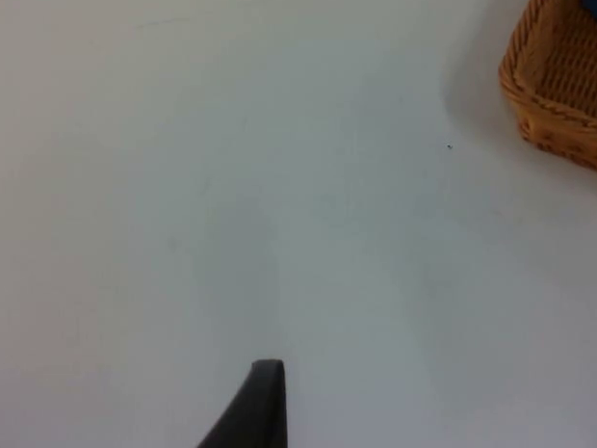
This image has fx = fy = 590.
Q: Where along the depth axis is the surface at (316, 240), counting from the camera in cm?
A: 40.9cm
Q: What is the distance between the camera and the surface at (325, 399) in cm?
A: 36.5cm
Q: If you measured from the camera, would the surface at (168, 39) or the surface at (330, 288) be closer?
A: the surface at (330, 288)
